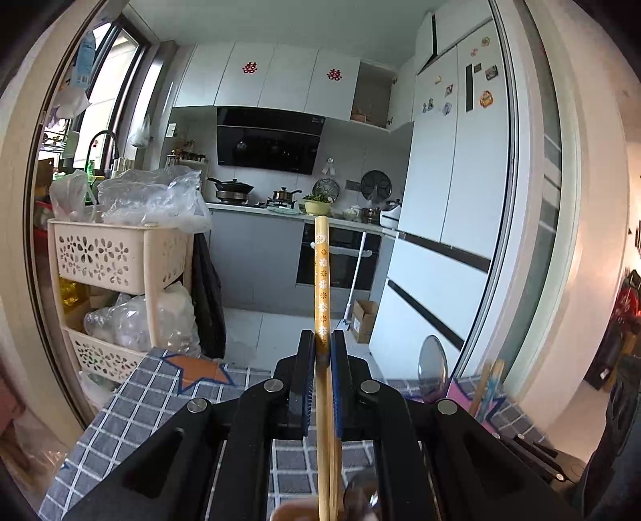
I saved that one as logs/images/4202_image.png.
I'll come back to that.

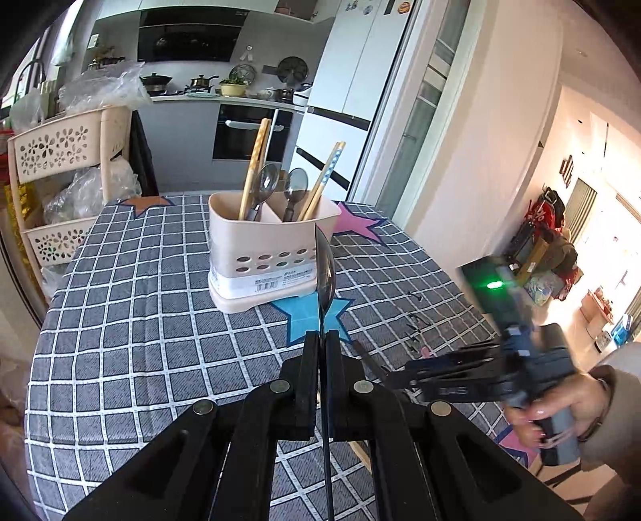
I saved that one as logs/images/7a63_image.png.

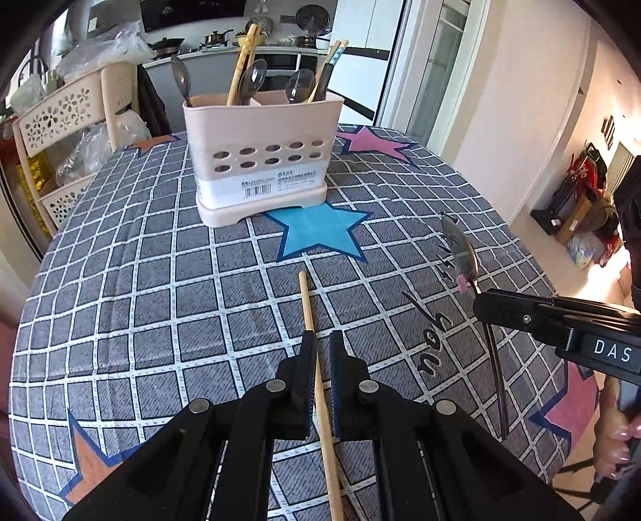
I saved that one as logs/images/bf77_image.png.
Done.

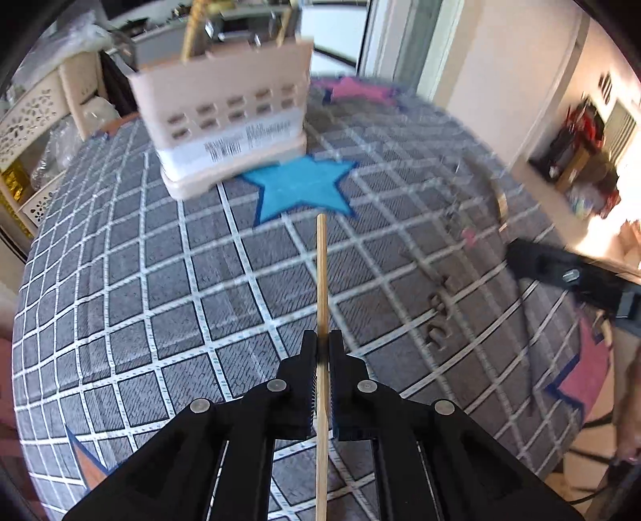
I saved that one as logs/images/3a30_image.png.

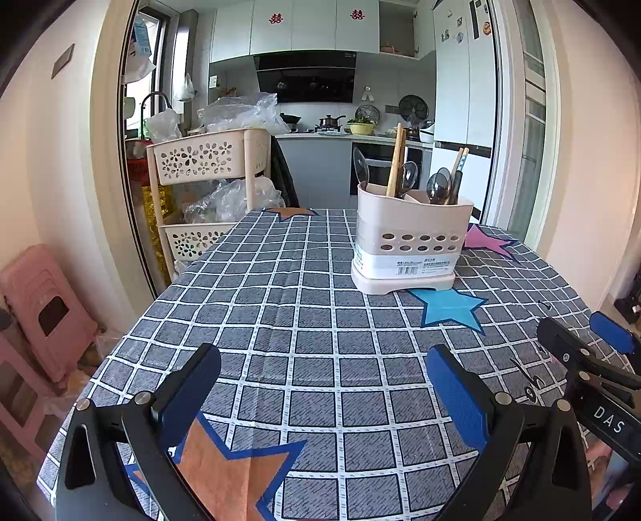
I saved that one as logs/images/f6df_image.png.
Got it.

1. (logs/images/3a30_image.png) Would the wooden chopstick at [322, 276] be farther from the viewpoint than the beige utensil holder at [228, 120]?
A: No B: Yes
A
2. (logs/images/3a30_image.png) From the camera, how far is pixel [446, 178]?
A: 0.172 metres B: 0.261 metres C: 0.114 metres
B
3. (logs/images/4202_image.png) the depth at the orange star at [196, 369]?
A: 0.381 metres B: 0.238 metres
A
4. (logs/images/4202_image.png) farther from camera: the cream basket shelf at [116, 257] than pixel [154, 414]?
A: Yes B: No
A
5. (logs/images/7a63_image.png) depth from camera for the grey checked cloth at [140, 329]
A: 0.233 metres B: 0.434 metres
A
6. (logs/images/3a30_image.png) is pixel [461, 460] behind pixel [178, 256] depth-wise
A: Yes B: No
B
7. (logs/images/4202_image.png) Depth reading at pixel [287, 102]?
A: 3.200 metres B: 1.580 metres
B
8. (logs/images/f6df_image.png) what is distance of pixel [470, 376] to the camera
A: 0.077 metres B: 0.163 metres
A
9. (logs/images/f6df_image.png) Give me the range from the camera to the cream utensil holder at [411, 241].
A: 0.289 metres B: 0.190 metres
A
